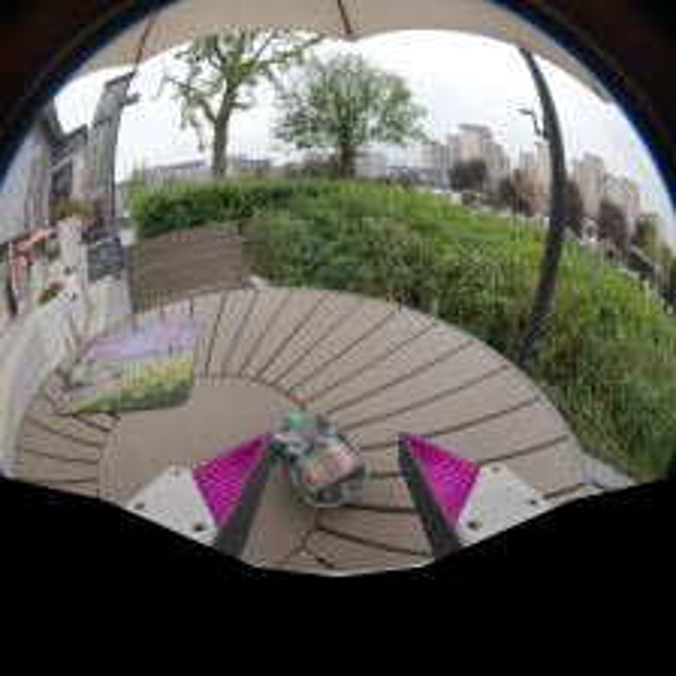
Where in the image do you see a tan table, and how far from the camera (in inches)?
(182, 439), 9 inches
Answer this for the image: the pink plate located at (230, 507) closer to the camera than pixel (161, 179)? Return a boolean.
There isn't a pink plate in this view.
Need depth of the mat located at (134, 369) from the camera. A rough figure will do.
The camera is 12 inches from the mat located at (134, 369).
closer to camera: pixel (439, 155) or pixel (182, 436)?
Closer: pixel (182, 436)
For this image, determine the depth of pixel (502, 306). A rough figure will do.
It's about 48 inches away.
